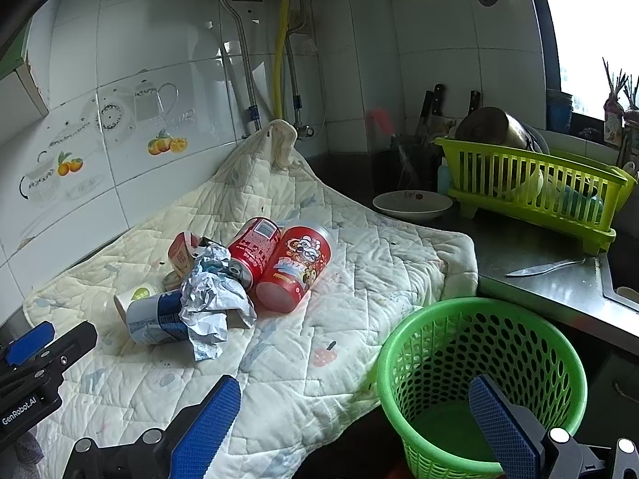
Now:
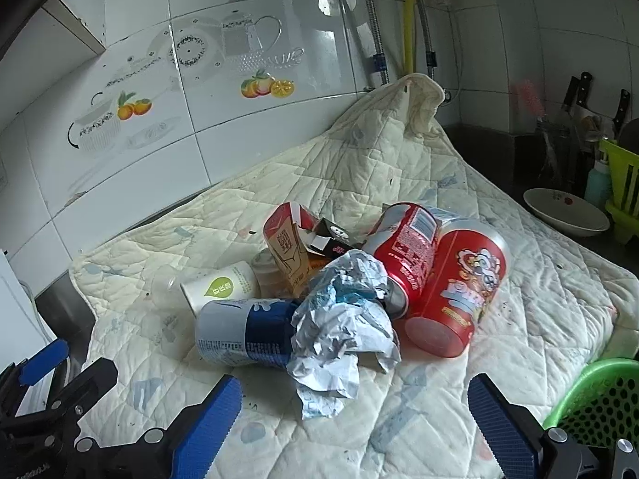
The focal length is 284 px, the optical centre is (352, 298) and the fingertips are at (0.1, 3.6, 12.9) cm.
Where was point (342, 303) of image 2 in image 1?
[205, 272]
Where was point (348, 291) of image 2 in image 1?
[208, 266]
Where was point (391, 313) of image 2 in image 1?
[245, 286]
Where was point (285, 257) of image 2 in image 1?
[181, 267]
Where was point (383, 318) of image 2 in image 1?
[238, 287]
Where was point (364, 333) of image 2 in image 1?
[225, 296]
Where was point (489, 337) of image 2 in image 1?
[323, 296]
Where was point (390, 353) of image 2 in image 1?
[248, 312]
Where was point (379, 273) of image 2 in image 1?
[225, 254]
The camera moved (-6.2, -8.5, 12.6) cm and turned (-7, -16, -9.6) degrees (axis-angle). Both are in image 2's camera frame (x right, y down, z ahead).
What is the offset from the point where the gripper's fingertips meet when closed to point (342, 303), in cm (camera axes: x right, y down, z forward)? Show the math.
Same point in image 1: (205, 272)
Lens distortion: too large to triangulate
Estimated depth ~ 17.3 cm
Right of the camera = (x - centre x) * depth / focal length = (342 - 352) * 17.3 / 284 = -0.6 cm
Down from the camera = (y - centre y) * depth / focal length = (303 - 298) * 17.3 / 284 = 0.3 cm
Offset = (right, down, depth) - fingertips = (-0.6, 0.3, 17.3) - (0.1, 3.6, 12.9) = (-0.7, -3.3, 4.4) cm
Between the fingers? no
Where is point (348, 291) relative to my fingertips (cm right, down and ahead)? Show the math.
Same point in image 1: (208, 266)
Lens distortion: too large to triangulate
Estimated depth ~ 17.7 cm
Right of the camera = (x - centre x) * depth / focal length = (348 - 352) * 17.7 / 284 = -0.2 cm
Down from the camera = (y - centre y) * depth / focal length = (291 - 298) * 17.7 / 284 = -0.4 cm
Offset = (right, down, depth) - fingertips = (-0.2, -0.4, 17.7) - (0.1, 3.6, 12.9) = (-0.3, -4.0, 4.8) cm
Between the fingers? no
